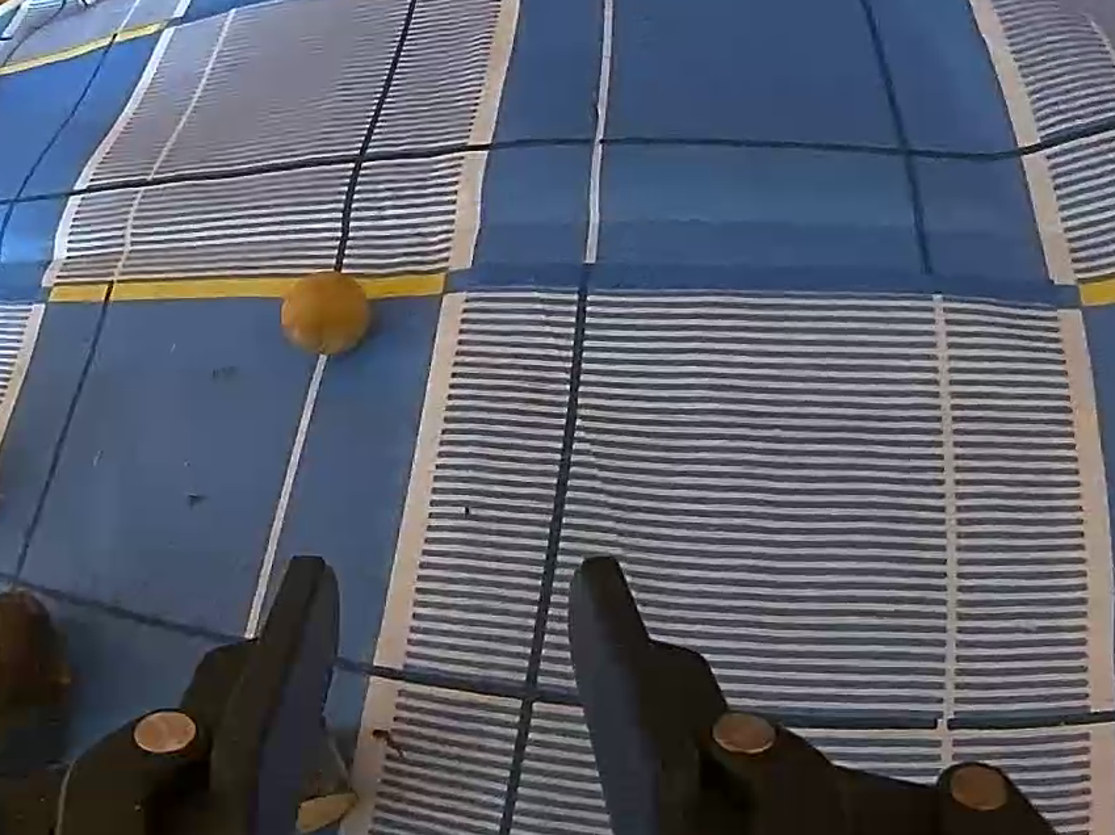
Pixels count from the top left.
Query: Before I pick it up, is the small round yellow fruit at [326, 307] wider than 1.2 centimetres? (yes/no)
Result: yes
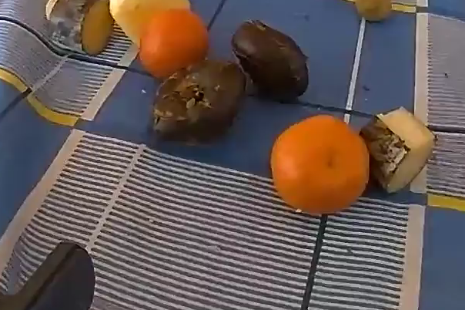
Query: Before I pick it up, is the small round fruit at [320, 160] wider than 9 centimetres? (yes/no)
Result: no
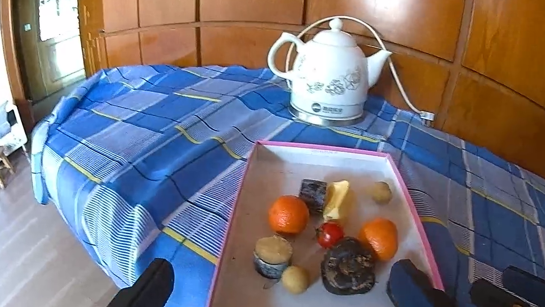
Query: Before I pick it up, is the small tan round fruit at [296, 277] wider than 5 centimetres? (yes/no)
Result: no
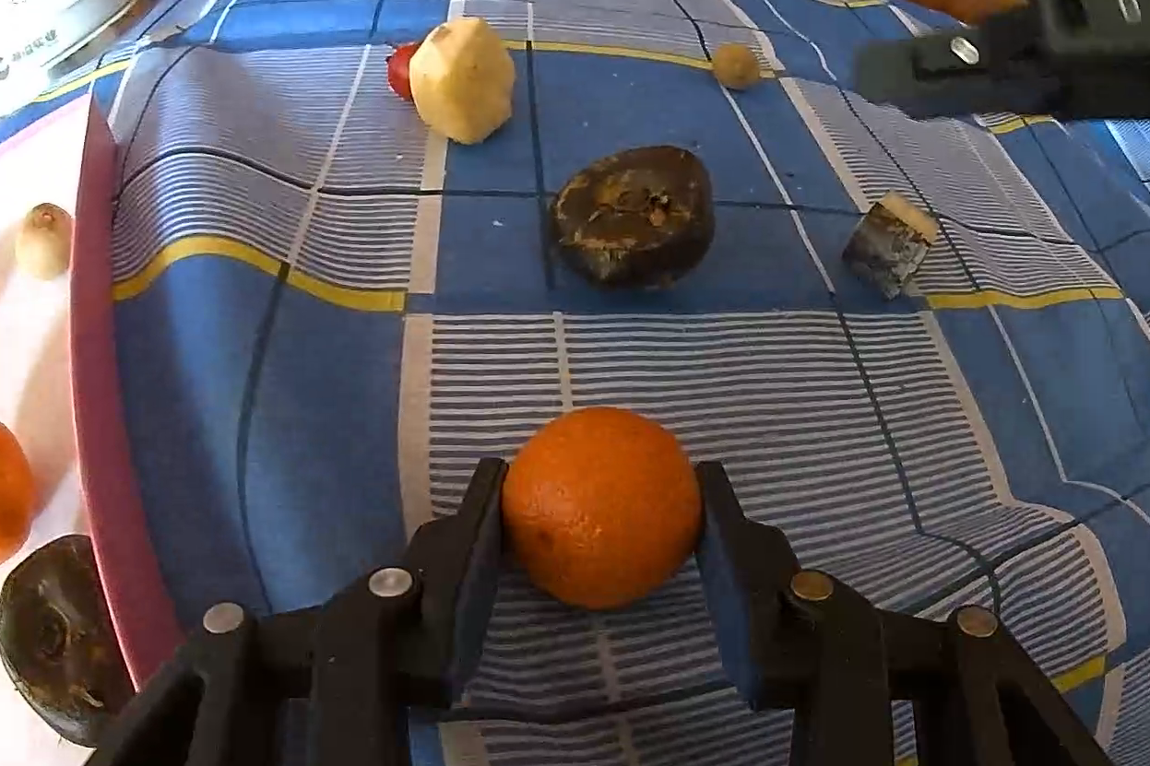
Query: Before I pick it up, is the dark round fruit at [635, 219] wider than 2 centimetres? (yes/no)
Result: yes
